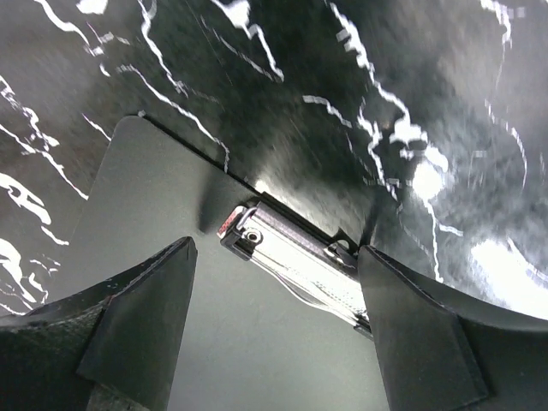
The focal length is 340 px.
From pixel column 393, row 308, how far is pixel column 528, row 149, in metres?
0.075 m.
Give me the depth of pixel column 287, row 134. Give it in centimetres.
12.8 cm.
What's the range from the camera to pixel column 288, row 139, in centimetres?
12.9 cm.
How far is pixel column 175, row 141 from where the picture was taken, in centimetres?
13.7 cm.
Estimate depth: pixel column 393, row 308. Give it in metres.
0.103 m.
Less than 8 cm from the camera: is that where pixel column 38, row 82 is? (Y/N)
N.
